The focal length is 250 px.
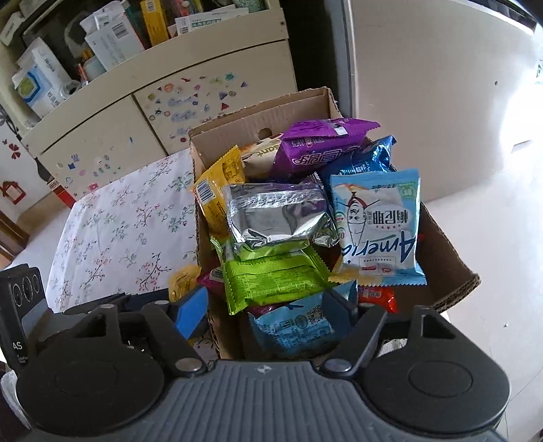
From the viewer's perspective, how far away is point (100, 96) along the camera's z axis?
31.3 cm

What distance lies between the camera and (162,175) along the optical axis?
0.420 meters

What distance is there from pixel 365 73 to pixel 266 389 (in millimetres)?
381

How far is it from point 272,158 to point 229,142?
0.079 m

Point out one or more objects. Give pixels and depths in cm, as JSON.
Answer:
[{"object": "corrugated cardboard box", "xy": [443, 240], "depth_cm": 15.6}, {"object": "crinkled glossy foil packet", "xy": [278, 217], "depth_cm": 19.1}]

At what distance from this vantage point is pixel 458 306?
17.14 inches

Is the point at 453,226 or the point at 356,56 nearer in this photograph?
the point at 356,56

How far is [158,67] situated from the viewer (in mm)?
309

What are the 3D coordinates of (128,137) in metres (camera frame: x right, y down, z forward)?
(-0.252, -0.175, 0.393)

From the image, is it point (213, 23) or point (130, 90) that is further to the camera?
point (130, 90)

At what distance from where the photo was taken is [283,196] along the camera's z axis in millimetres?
202

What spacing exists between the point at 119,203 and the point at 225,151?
0.779ft

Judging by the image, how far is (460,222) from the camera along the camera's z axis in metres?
0.538

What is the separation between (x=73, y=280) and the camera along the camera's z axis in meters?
0.324

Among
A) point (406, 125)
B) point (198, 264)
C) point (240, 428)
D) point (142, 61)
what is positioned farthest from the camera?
point (406, 125)

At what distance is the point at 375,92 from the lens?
314 mm

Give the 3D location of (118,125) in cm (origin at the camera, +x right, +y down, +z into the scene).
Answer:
(-26.3, -19.1, 36.7)

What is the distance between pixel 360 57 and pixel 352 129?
0.169 metres
